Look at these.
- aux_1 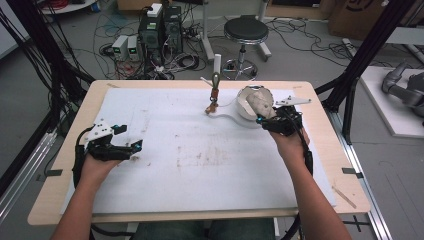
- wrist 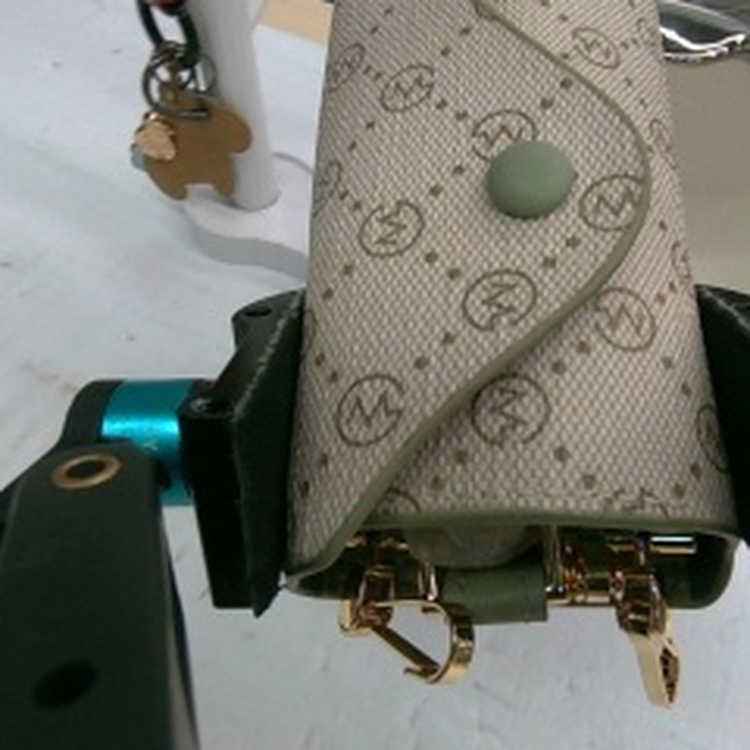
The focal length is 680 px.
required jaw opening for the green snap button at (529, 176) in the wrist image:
0.01m.
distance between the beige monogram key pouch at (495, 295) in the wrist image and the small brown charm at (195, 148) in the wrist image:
0.21m.
